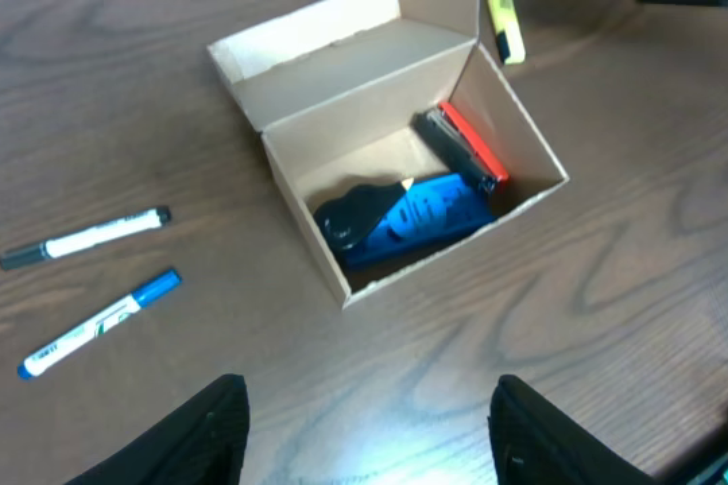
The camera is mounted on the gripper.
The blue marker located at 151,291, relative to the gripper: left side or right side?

left

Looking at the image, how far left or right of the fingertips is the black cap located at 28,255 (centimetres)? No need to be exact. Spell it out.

left twenty-eight centimetres

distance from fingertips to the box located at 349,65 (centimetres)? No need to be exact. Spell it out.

thirty-four centimetres

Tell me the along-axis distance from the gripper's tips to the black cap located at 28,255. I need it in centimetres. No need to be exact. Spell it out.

twenty-five centimetres

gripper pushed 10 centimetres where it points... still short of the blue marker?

yes

